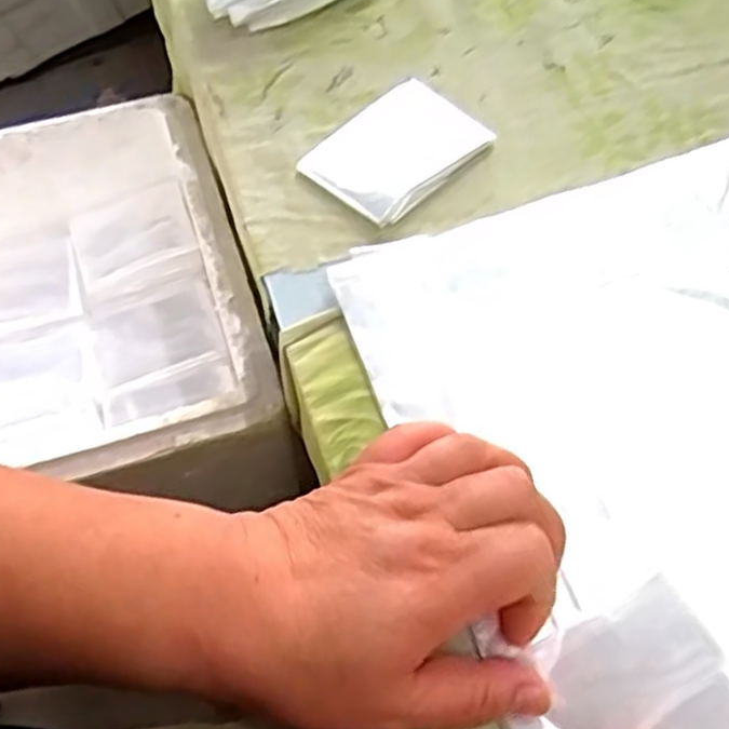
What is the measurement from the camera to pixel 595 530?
34.8 centimetres

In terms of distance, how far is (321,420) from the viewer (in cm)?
38.1

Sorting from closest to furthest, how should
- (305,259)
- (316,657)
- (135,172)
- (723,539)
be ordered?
(316,657) → (723,539) → (305,259) → (135,172)

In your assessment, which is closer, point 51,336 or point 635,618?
point 635,618

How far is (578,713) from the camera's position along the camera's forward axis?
0.306 m

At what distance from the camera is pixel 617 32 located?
49.2 centimetres

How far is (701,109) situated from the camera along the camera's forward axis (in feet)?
1.503

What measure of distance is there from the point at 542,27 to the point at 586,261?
0.588ft

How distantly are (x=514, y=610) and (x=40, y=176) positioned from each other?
1.479ft

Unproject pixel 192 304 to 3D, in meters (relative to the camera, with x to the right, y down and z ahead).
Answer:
(-0.118, -0.042, 0.569)

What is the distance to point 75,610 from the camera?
276mm

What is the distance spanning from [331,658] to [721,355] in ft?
0.754

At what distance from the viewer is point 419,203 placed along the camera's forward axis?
1.418 ft

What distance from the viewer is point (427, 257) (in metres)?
0.401

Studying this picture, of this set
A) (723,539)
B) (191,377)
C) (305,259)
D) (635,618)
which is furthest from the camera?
(191,377)

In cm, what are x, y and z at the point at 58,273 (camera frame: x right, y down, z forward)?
(-22.1, -6.6, 60.0)

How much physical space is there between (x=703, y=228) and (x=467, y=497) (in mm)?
204

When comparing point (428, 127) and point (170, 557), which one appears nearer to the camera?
point (170, 557)

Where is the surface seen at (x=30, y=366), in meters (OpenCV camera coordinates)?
(-0.224, 0.001, 0.557)

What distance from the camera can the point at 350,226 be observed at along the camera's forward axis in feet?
1.434

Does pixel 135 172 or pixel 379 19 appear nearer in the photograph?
pixel 379 19

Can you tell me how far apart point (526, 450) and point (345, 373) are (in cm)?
9.1

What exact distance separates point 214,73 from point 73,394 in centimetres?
22.4
